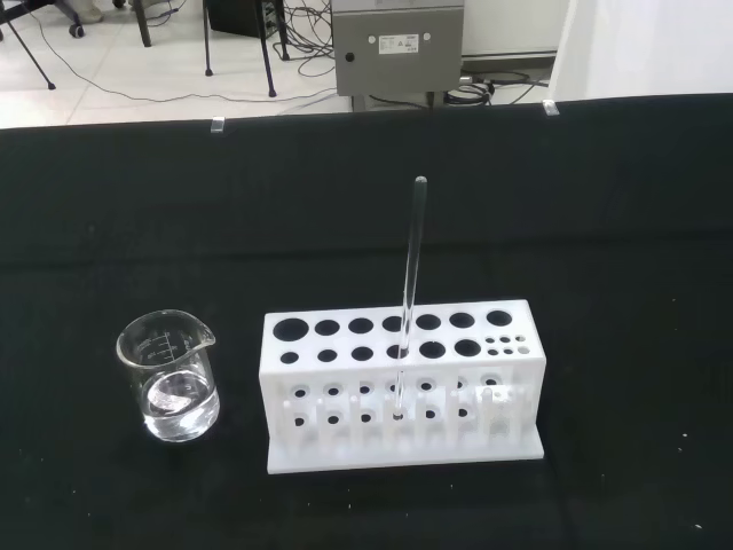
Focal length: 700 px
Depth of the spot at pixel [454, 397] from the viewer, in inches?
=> 21.8 in
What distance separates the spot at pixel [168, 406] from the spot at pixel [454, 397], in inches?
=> 9.3 in
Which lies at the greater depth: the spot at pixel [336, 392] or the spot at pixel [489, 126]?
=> The spot at pixel [489, 126]
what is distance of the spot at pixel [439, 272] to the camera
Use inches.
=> 30.6 in
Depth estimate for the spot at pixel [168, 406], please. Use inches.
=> 23.0 in
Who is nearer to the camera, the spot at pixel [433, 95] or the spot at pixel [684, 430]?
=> The spot at pixel [684, 430]
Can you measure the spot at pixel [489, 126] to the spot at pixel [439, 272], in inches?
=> 13.5 in
